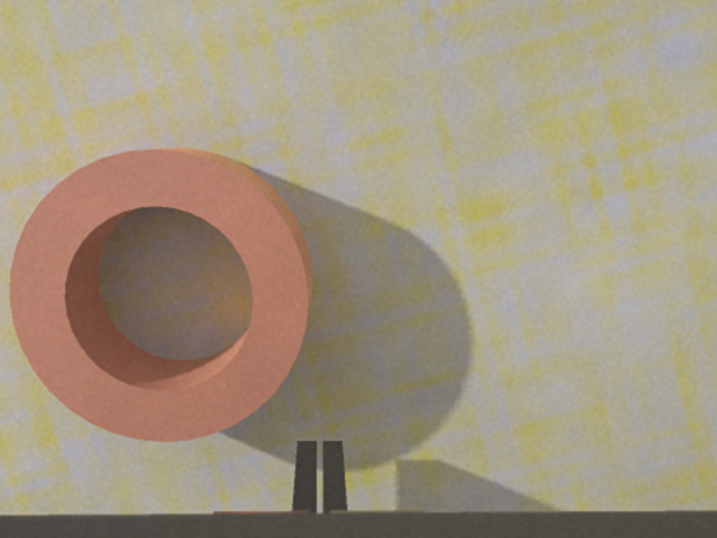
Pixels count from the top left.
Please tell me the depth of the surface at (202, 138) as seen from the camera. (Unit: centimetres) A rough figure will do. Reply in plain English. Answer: The picture puts the surface at (202, 138) at a depth of 15 centimetres.
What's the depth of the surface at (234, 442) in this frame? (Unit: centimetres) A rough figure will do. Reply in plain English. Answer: The camera is separated from the surface at (234, 442) by 16 centimetres.
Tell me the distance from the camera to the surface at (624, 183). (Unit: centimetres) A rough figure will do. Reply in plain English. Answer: The distance from the camera to the surface at (624, 183) comes out to 15 centimetres.
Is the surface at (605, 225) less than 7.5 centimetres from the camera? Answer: No
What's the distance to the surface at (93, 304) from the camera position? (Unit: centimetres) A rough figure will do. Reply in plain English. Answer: From where the picture was taken, the surface at (93, 304) is about 15 centimetres away.
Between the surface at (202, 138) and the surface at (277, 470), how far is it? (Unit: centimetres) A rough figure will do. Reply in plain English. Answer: From the surface at (277, 470) to the surface at (202, 138) it is 7 centimetres.
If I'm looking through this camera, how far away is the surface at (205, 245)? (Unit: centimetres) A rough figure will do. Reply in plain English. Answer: The surface at (205, 245) sits 15 centimetres from the camera.
